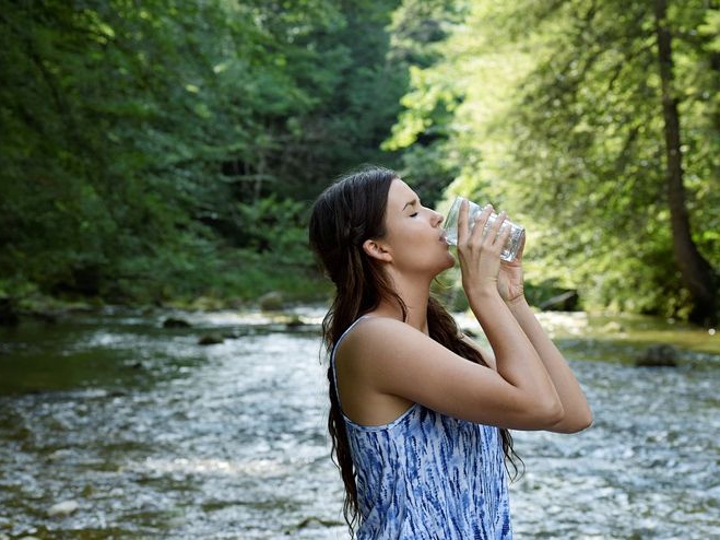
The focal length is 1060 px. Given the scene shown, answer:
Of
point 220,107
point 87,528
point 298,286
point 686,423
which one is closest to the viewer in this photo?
point 87,528

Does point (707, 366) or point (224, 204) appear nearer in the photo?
point (707, 366)

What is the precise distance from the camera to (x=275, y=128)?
3826 cm

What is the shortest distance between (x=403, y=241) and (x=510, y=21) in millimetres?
15786

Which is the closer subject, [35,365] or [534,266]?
[35,365]

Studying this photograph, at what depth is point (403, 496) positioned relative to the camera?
2.22m

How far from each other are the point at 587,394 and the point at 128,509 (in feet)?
17.9

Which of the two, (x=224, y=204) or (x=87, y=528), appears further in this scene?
(x=224, y=204)

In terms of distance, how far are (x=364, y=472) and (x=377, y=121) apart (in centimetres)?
3720

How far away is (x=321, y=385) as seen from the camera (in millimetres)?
11095

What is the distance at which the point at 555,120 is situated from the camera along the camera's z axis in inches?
699

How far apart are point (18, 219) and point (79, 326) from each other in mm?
5982

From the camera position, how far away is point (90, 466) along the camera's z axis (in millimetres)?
6769

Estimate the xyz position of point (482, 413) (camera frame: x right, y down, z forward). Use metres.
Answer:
(0.25, 0.29, 2.13)

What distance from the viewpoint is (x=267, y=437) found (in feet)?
26.1

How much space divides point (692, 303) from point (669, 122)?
3.07 meters

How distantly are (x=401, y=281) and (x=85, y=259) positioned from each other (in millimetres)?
18181

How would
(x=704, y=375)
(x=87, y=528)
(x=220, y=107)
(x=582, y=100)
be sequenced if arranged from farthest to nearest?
(x=582, y=100)
(x=220, y=107)
(x=704, y=375)
(x=87, y=528)

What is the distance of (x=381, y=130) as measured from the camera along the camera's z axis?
39905 millimetres

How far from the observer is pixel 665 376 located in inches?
439

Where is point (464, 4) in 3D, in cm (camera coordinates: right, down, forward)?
(313, -790, 3148)

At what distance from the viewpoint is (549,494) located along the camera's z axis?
6045 mm

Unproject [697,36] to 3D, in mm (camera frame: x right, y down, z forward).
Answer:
(5374, -3713, 16801)
